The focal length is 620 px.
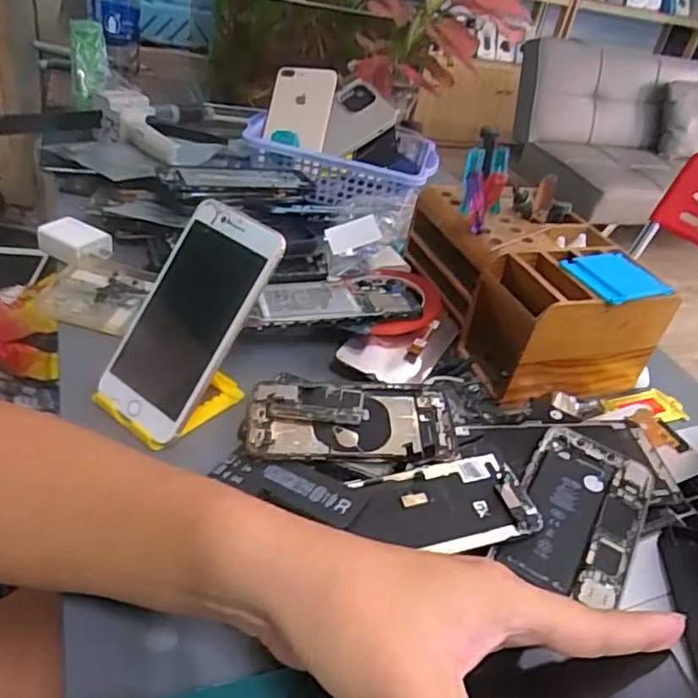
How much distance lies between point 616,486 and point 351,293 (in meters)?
0.26

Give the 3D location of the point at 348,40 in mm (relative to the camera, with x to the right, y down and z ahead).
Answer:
(-1, -480, 959)

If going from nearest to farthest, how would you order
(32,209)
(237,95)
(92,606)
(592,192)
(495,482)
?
(92,606), (495,482), (237,95), (32,209), (592,192)

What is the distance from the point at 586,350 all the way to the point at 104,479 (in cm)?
36.1

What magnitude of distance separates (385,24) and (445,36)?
18.8 centimetres

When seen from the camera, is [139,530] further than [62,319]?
No

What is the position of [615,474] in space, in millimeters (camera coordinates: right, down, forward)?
(178, 84, 412)

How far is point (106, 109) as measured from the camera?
0.73m

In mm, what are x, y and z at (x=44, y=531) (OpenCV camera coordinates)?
(-144, 86, 291)

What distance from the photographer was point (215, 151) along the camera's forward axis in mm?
743

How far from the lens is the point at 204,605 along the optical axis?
10.42 inches

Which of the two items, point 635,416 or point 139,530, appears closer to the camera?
point 139,530

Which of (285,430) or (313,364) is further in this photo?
(313,364)

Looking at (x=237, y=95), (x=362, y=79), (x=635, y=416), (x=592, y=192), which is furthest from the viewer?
(x=592, y=192)

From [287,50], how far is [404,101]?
0.884 ft

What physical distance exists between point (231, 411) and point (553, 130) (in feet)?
8.35

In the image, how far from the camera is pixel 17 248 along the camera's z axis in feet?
4.51

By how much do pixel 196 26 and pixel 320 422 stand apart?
1061 millimetres

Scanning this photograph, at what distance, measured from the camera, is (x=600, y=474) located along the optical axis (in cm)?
41.2

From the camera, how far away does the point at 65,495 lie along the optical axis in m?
0.29

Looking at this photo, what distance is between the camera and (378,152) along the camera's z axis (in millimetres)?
775

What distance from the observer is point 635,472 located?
1.352 feet

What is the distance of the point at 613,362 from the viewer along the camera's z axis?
507 mm
